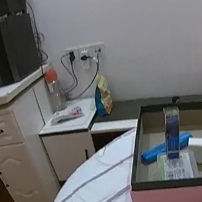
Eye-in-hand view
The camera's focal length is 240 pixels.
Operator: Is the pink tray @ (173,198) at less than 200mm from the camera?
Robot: no
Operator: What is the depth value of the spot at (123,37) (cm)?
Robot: around 137.2cm
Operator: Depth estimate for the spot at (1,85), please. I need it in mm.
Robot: around 1256mm
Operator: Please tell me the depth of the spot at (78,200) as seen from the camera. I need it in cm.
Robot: around 33.8cm
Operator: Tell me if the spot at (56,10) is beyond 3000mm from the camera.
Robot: no
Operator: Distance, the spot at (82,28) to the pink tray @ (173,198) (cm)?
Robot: around 128.6cm
